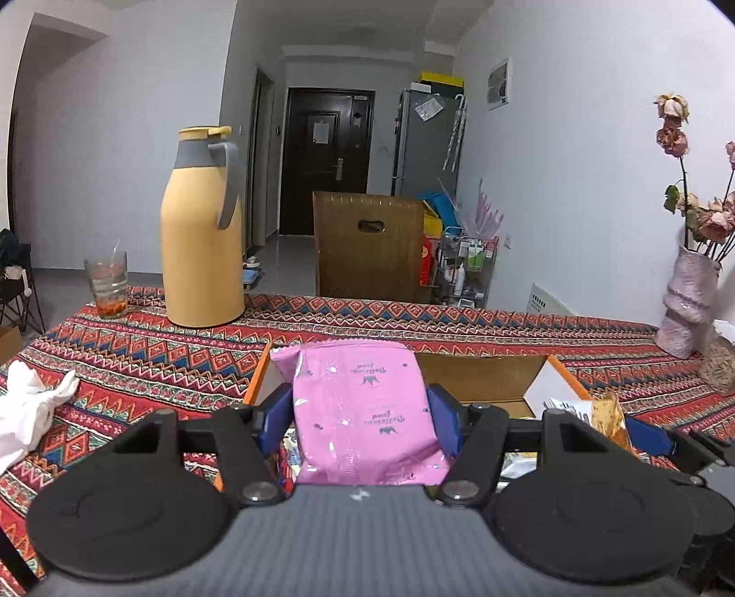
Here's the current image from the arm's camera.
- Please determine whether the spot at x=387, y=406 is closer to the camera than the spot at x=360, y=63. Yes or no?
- yes
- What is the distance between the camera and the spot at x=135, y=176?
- about 2.31m
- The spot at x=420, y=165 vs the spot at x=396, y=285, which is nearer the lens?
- the spot at x=396, y=285
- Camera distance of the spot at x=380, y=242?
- about 1.16m
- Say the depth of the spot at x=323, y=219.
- about 1.10m
